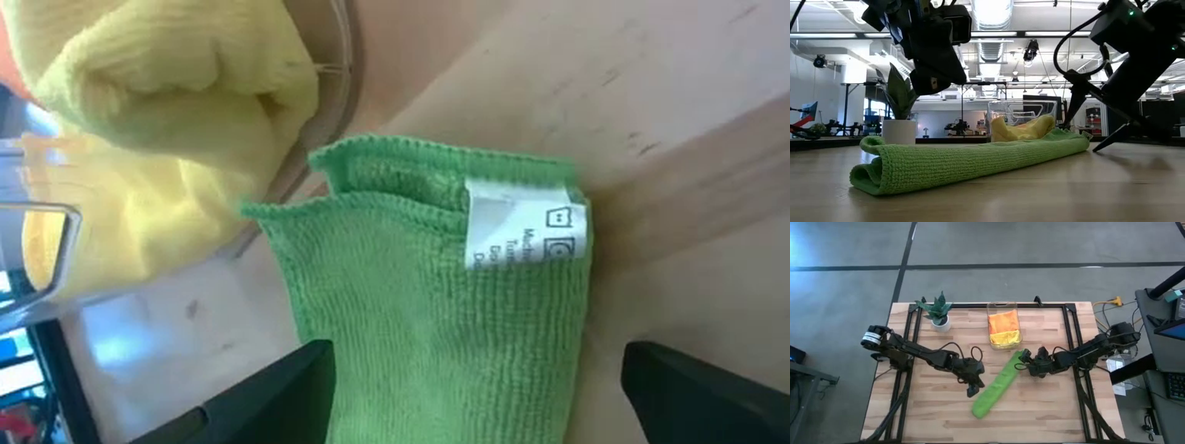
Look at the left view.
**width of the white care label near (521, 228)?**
0.016 metres

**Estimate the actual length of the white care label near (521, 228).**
0.024 metres

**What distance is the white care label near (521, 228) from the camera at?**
0.099 metres

